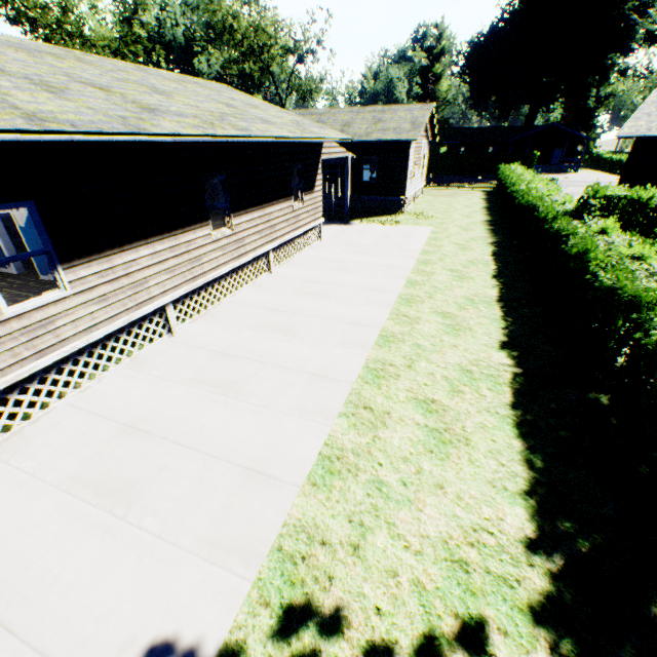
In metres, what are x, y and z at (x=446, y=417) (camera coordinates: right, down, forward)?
(2.11, 1.60, 5.90)

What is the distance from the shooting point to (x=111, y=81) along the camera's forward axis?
786 centimetres

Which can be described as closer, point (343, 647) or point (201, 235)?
point (343, 647)

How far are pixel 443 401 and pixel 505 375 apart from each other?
1.75 metres

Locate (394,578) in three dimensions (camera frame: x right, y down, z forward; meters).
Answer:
(0.75, 2.83, 3.72)

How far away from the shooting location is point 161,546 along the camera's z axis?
13.3 ft

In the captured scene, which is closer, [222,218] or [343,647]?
[343,647]

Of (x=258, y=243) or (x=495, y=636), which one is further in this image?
(x=258, y=243)

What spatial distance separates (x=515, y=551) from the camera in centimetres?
396

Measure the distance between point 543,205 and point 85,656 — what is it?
1692 centimetres

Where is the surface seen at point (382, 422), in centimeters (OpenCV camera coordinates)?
(95, 166, 581)

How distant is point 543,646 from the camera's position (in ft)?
10.5

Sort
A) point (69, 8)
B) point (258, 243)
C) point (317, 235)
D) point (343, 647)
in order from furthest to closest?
1. point (69, 8)
2. point (317, 235)
3. point (258, 243)
4. point (343, 647)

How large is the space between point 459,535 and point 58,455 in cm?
610

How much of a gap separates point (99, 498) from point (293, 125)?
1214 centimetres

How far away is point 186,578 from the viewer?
12.3 ft

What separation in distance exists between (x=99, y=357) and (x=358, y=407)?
6171 millimetres

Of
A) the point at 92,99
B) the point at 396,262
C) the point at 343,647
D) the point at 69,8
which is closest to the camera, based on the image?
the point at 343,647

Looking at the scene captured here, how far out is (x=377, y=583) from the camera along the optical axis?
368 cm

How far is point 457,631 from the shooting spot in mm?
3312

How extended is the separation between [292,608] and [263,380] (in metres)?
3.99

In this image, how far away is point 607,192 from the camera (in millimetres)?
10336

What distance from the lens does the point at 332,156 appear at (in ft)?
52.5
